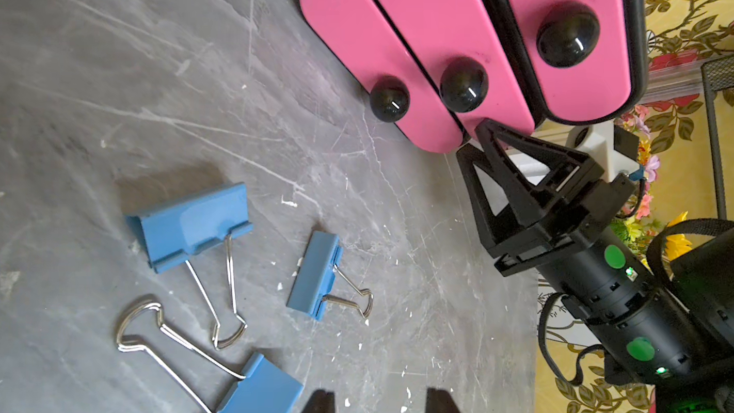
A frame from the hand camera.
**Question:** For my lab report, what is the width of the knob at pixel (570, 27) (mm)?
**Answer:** 29

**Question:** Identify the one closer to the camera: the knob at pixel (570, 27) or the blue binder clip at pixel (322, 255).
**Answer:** knob

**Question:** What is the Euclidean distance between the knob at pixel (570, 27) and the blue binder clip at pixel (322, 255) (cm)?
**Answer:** 18.6

